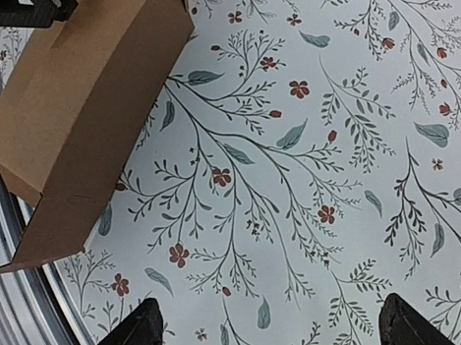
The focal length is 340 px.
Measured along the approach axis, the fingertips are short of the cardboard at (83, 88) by 12.1cm.
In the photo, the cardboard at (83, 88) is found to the left of the gripper.
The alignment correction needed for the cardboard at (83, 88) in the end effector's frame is 11.5cm left and 4.0cm up.
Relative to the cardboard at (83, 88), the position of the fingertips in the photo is lower.
